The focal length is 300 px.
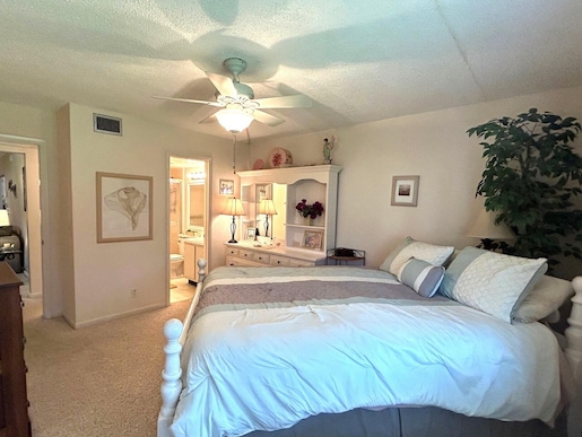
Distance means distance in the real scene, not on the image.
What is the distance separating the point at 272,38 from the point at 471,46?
3.95 feet

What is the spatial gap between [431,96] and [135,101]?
2757mm

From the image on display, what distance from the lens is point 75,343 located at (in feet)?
9.36

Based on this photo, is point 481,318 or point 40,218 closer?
point 481,318

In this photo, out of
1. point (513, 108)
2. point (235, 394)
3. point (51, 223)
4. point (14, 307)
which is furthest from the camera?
point (51, 223)

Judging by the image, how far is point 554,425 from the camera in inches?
67.4

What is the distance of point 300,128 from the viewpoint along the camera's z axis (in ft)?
13.1

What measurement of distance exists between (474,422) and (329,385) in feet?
2.92

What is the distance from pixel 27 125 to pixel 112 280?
192 centimetres

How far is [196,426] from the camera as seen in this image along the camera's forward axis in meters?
1.28

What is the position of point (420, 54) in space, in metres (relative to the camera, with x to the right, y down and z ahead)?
(0.82, -1.05, 2.07)

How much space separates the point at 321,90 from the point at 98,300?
10.7ft

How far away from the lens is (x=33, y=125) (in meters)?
3.17

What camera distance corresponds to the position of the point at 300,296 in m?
2.05

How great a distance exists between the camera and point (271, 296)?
202 cm

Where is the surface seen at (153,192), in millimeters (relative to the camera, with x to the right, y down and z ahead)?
(-1762, -324, 3756)

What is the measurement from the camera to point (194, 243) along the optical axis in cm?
496

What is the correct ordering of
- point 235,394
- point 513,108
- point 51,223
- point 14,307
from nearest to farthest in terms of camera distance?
1. point 235,394
2. point 14,307
3. point 513,108
4. point 51,223

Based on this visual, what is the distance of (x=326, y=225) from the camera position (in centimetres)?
384

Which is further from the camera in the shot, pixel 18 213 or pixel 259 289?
pixel 18 213

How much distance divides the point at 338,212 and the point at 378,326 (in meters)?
2.44

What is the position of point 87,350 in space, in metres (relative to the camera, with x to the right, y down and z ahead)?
(-1.96, 1.28, 2.74)

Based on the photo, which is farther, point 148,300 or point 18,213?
point 18,213
